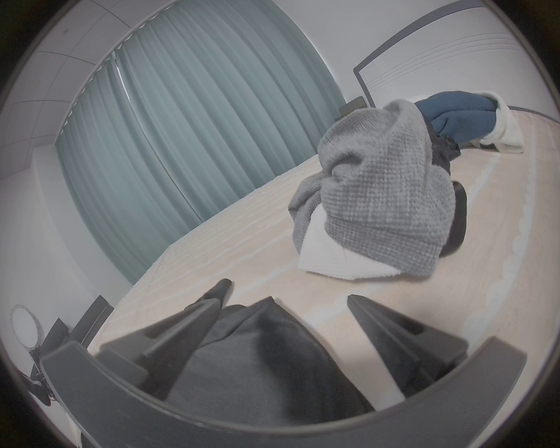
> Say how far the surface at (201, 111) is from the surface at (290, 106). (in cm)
My estimate is 72.4 cm.
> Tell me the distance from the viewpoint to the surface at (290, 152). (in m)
Estimated at 1.170 m.
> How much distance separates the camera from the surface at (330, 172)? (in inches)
6.0 in.
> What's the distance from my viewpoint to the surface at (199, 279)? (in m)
It's 0.277 m away.
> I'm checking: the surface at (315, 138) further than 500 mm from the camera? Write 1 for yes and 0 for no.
1
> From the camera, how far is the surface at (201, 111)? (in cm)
I'd estimate 96.6 cm.
